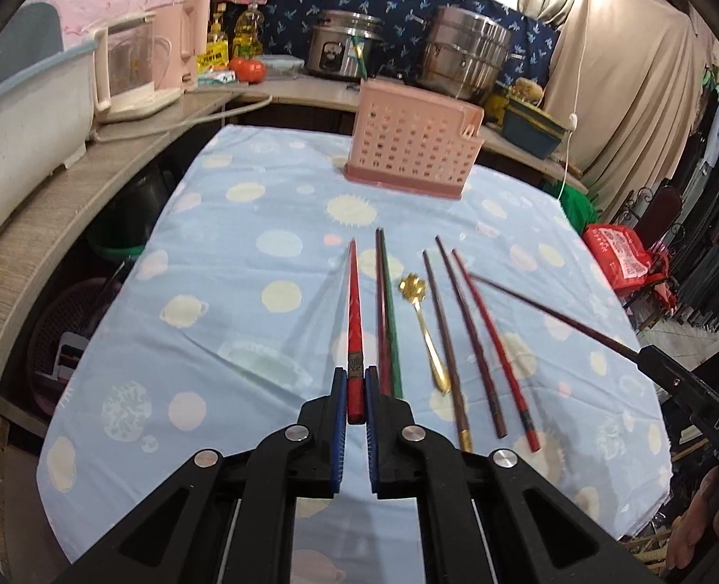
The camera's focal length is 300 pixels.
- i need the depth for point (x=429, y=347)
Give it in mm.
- About 246 millimetres from the camera.
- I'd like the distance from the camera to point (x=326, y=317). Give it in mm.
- The camera is 246 millimetres from point (x=326, y=317).
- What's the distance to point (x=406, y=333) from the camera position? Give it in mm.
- Maybe 251 millimetres.
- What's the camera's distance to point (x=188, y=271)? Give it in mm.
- 248 millimetres or so.
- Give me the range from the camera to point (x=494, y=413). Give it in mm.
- Somewhere near 212 millimetres.
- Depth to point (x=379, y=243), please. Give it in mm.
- About 319 millimetres.
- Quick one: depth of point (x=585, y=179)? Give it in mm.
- I'd estimate 1080 millimetres.
